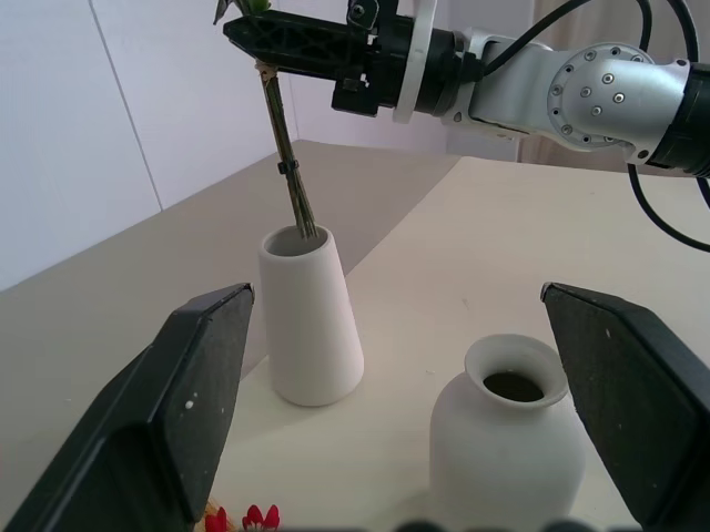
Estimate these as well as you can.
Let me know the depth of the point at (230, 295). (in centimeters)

9.0

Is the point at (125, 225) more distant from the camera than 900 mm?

No.

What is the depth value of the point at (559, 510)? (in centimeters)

21.7

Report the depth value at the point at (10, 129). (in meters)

0.539

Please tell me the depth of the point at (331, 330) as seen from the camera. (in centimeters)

33.9

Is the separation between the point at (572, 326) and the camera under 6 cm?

No.

